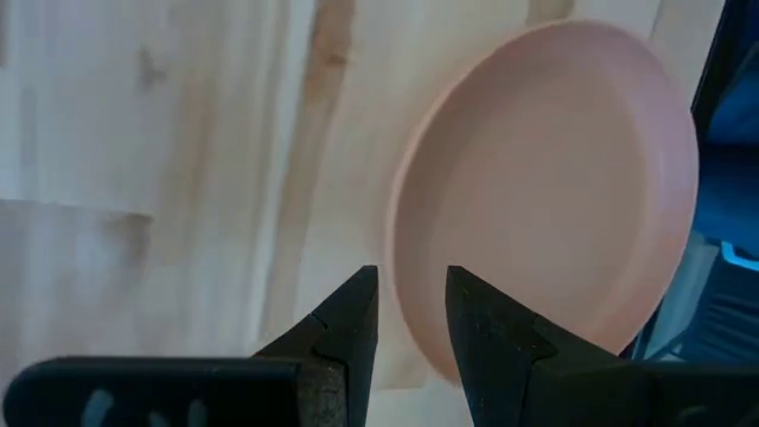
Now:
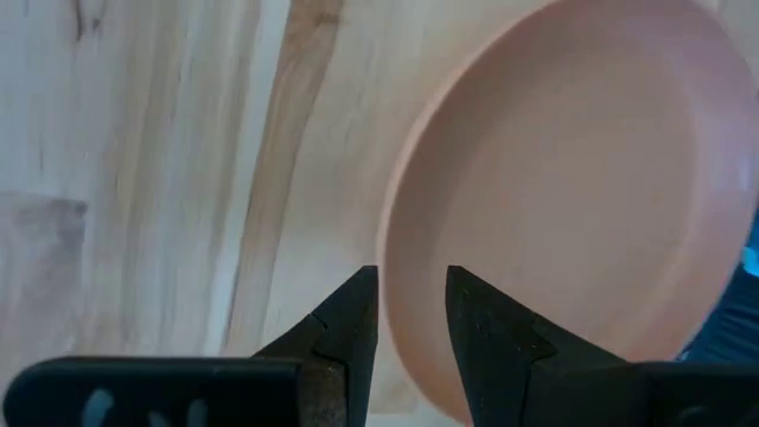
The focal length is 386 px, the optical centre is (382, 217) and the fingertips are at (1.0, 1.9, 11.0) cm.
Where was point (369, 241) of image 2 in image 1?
[378, 238]
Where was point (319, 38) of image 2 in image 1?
[330, 76]
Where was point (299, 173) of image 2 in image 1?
[319, 184]
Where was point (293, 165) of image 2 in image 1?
[315, 179]
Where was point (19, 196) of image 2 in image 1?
[100, 212]
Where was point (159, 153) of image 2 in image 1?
[207, 173]
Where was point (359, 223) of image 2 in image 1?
[369, 222]
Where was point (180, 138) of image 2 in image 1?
[224, 160]
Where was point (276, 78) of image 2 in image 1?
[298, 112]
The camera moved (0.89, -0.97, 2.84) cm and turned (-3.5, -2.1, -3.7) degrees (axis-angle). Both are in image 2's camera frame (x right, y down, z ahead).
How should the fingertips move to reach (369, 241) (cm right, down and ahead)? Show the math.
Same point in image 1: (378, 238)
Lens distortion: small
With the camera's turn undone = (378, 238) rotated by (3.5, 2.1, 3.7) degrees = (392, 215)
Shift in y = 215 - 241 = -26 px
Pixels from centre = 215 - 217 = -2 px
Depth = (focal length · move down - pixels from centre · move ahead) / shift = (386 · (-0.97) - (-2) · 2.84) / (-26) = (-374.42 - (-5.68)) / (-26) = -368.74 / (-26) = 14.2 cm
Right of the camera = (x - centre x) · depth / focal length = (369 - 382) · 14.2 / 386 = -0.5 cm
Down from the camera = (y - centre y) · depth / focal length = (241 - 217) · 14.2 / 386 = 0.9 cm
Offset = (right, down, depth) - fingertips = (-0.5, 0.9, 14.2) - (1.0, 1.9, 11.0) = (-1.5, -1.0, 3.2) cm
Between the fingers? no
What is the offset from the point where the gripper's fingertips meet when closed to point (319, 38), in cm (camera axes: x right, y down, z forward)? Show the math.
Same point in image 1: (330, 76)
Lens distortion: small
With the camera's turn undone = (330, 76) rotated by (3.5, 2.1, 3.7) degrees = (353, 47)
Shift in x = 353 - 319 = 34 px
Pixels from centre = 353 - 382 = -29 px
Depth = (focal length · move right - pixels from centre · move ahead) / shift = (386 · 0.89 - (-29) · 2.84) / 34 = (343.54 - (-82.36)) / 34 = 425.9 / 34 = 12.5 cm
Right of the camera = (x - centre x) · depth / focal length = (319 - 382) · 12.5 / 386 = -2.0 cm
Down from the camera = (y - centre y) · depth / focal length = (38 - 217) · 12.5 / 386 = -5.8 cm
Offset = (right, down, depth) - fingertips = (-2.0, -5.8, 12.5) - (1.0, 1.9, 11.0) = (-3.0, -7.7, 1.5) cm
Between the fingers? no
